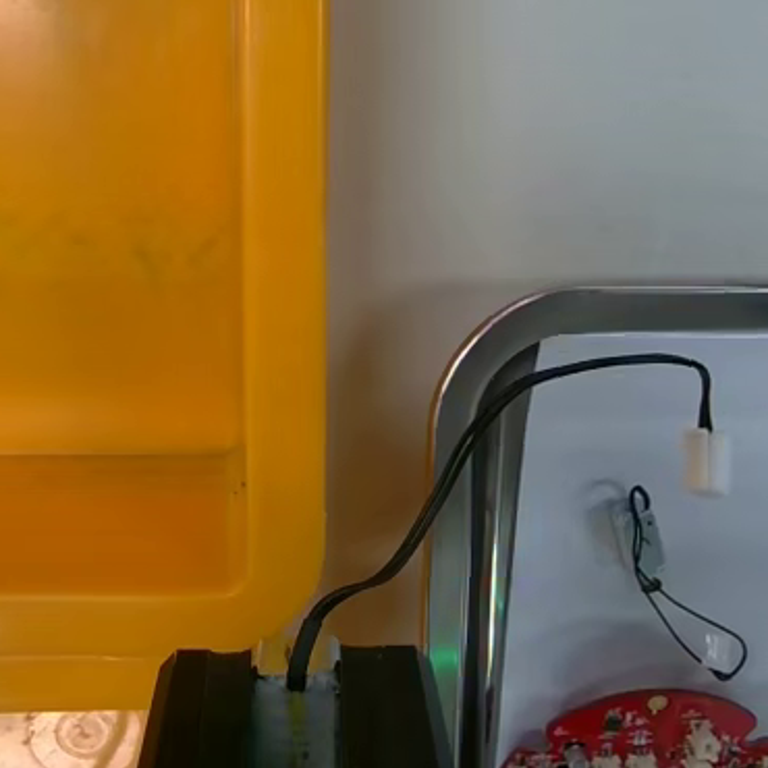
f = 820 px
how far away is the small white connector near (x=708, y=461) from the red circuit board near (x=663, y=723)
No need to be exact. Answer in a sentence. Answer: The segment joining the red circuit board near (x=663, y=723) and the small white connector near (x=708, y=461) has a length of 0.08 metres.
